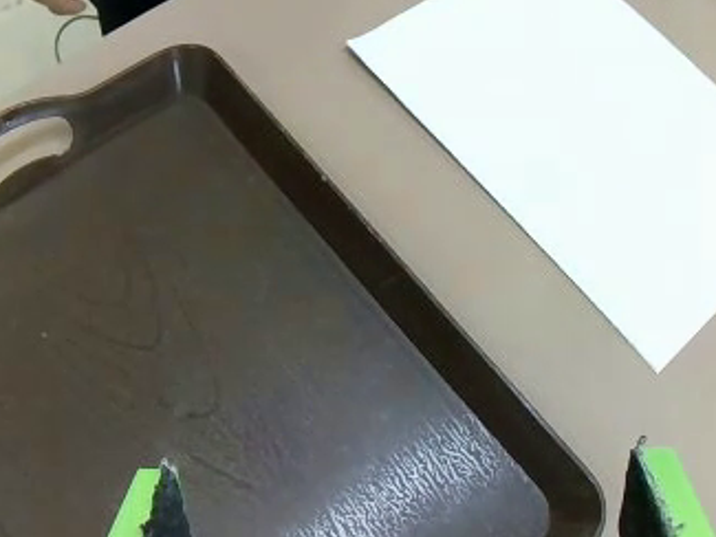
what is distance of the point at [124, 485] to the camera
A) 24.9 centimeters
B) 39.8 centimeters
B
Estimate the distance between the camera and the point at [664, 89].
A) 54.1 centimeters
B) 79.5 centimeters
A
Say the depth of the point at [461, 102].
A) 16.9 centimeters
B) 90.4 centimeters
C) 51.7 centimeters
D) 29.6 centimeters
C
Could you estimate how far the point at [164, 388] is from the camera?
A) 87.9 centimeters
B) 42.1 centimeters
B
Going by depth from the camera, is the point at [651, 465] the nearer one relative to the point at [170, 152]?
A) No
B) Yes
B
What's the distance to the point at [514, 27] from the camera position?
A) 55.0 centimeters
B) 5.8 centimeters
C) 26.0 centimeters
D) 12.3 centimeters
A
